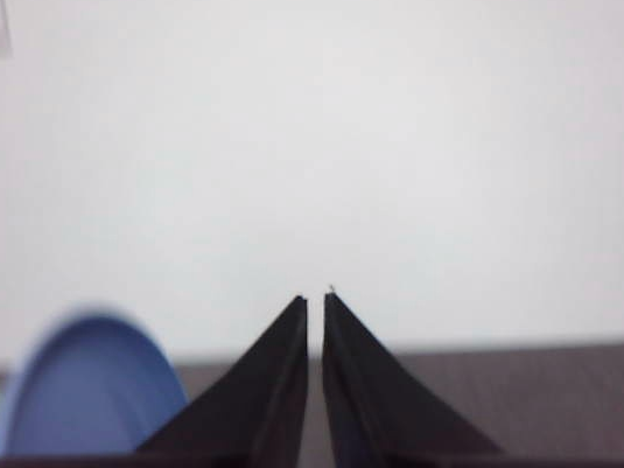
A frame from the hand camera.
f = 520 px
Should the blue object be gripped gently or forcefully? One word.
Gently
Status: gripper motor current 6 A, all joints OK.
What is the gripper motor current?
The gripper motor current is 6 A.
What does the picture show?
Two dark gripper fingers point toward a large blank white surface above a dark area, with a blurry rounded blue object at the lower left.
How much do the fingers need to go left or right to get in line with the point at (90, 386) (cm)? Round it.
left 16 centimeters
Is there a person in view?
No, nobody is visible.
In the gripper frame, how far must I translate up or down so I'm aligned with the point at (90, 386) (cm)? Round it.
down 20 centimeters
